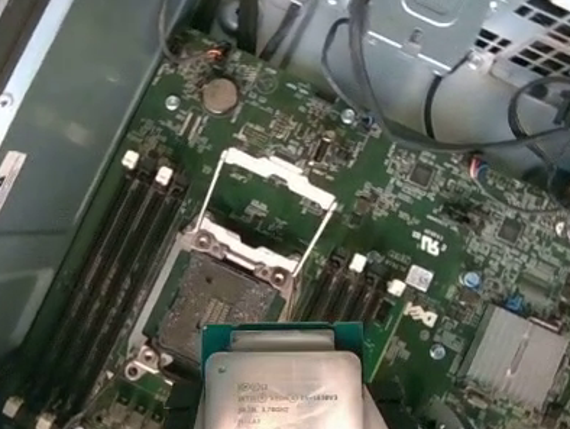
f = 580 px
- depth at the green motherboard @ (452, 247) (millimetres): 329
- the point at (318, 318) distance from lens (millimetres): 321
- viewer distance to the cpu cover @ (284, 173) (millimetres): 278
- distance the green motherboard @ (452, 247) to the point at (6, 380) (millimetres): 259
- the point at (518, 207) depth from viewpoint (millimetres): 328
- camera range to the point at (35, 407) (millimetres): 308
